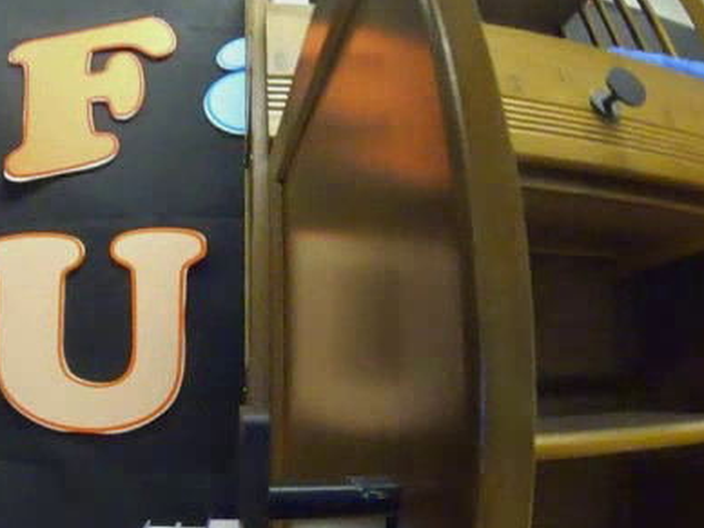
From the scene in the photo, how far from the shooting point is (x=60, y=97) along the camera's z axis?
775mm

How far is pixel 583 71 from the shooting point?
0.457 metres

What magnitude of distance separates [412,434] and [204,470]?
2.075ft

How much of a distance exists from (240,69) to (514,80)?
53.2 centimetres

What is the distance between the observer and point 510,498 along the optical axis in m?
0.127

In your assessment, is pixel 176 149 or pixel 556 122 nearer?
pixel 556 122

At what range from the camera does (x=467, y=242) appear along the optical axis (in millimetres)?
144

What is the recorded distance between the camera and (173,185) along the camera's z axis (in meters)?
0.773

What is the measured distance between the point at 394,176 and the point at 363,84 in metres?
0.058

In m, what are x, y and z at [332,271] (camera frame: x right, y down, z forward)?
(-0.008, 0.004, 0.264)

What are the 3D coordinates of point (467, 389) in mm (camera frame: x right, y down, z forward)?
(29, 34, 138)

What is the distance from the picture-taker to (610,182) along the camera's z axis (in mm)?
443

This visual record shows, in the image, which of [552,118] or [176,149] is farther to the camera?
[176,149]

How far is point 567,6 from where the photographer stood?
904 millimetres

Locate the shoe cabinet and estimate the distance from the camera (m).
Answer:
(639, 200), 0.448 m

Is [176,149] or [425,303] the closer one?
[425,303]

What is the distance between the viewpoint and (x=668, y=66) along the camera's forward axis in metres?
0.534

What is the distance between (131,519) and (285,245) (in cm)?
56.6
